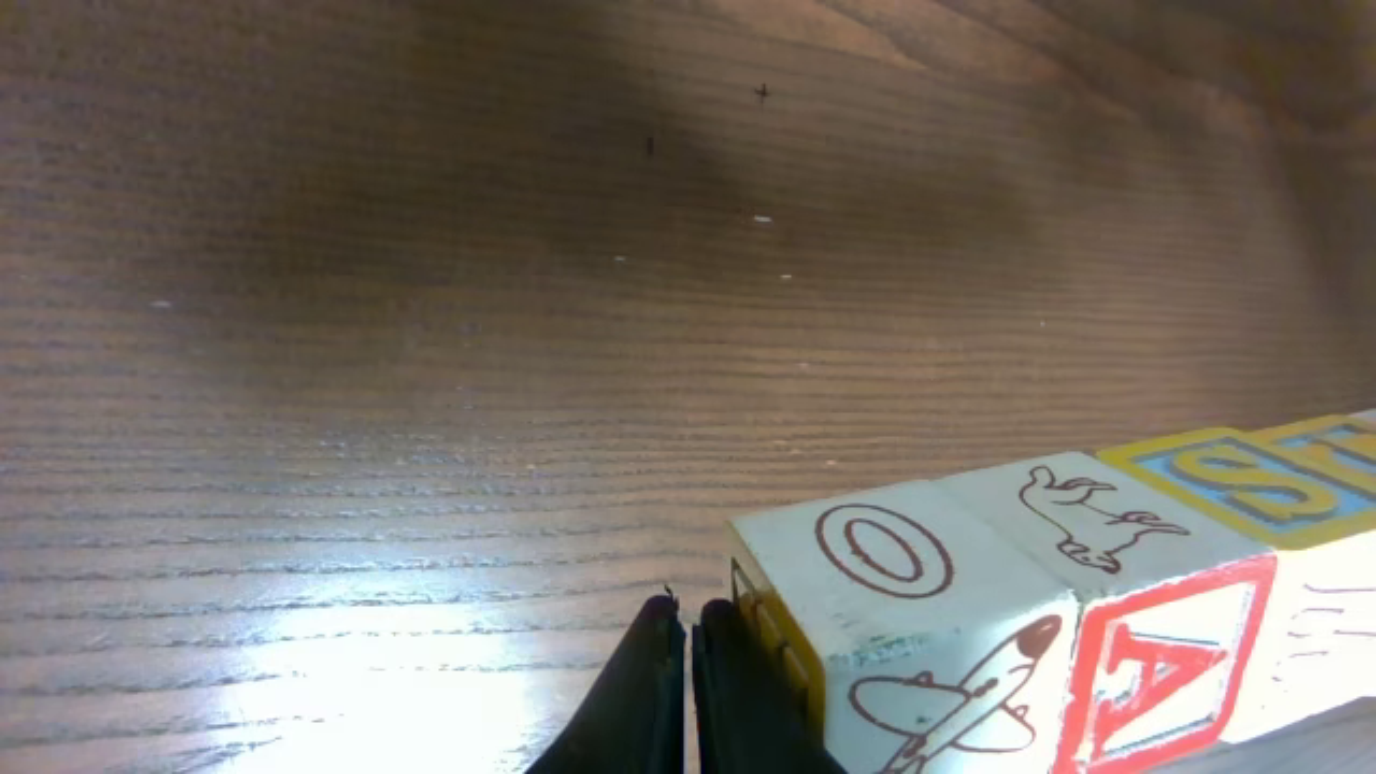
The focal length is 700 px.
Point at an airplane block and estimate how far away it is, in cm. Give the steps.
Position in the image: (910, 620)
Opposite edges: (757, 631), (1073, 624)
Size in the image = sqrt((1073 - 757)^2 + (631 - 624)^2) = 316 px
True size ≈ 3.7 cm
Distance from the camera = focal length * true size / size in the image = 700 * 3.7 / 316 = 8.2 cm
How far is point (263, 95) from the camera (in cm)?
14.9
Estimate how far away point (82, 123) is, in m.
0.137
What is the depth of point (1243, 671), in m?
0.095
